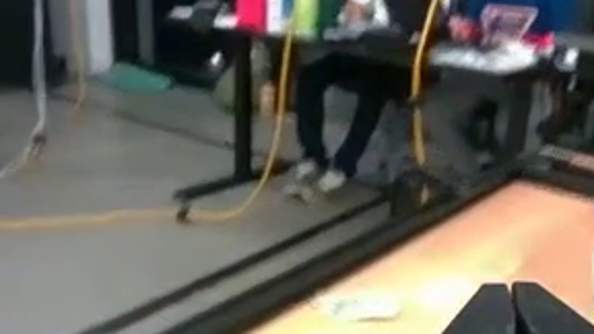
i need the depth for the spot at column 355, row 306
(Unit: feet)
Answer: Maybe 1.6 ft.
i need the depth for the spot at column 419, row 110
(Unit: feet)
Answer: Maybe 7.5 ft.
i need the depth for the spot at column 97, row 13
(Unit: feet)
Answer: Maybe 17.1 ft.
